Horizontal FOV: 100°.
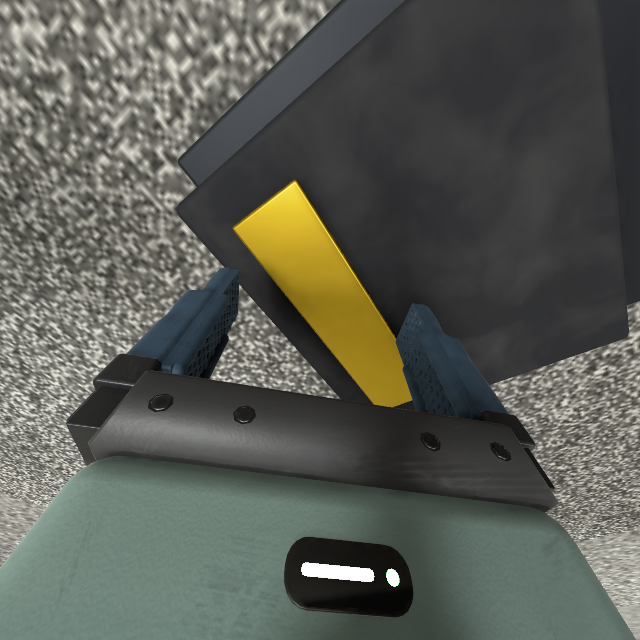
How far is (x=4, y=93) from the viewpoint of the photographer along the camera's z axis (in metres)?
0.213

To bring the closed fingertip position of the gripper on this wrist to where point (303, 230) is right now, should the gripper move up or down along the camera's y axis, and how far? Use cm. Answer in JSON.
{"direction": "up", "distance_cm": 4.8}

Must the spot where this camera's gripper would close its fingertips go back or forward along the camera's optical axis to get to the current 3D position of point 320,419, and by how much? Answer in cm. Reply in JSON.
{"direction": "back", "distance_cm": 9.1}

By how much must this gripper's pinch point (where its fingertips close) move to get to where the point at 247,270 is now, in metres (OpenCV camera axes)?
(-0.053, -0.028, 0.037)

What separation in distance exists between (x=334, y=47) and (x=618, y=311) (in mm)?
263

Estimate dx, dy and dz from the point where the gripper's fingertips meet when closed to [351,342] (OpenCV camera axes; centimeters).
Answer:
(2.2, 2.4, 5.5)

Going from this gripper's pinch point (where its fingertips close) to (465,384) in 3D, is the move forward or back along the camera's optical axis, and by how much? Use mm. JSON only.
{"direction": "back", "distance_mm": 55}

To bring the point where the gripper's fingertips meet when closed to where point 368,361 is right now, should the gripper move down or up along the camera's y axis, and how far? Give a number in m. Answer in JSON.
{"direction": "down", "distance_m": 0.040}

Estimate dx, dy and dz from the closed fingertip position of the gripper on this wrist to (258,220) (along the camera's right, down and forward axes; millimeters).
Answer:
(-39, -53, 8)

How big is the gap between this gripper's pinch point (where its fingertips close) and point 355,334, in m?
0.059

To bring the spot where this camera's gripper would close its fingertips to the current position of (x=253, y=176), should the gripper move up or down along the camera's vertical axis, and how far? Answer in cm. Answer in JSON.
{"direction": "up", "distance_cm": 7.8}

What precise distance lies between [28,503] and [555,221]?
1.033 metres

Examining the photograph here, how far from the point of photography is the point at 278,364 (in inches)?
13.98

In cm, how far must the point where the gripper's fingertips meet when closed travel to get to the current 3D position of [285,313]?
6.2

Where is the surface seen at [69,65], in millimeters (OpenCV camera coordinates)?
(-188, -191, 202)

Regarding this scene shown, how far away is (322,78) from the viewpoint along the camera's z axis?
13.4 cm

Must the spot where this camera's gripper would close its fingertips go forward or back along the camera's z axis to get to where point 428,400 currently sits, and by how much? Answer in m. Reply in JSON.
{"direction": "back", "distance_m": 0.038}

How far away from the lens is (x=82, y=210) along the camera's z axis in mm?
259

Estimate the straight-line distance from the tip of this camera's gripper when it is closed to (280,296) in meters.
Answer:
0.058

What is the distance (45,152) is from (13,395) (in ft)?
1.272
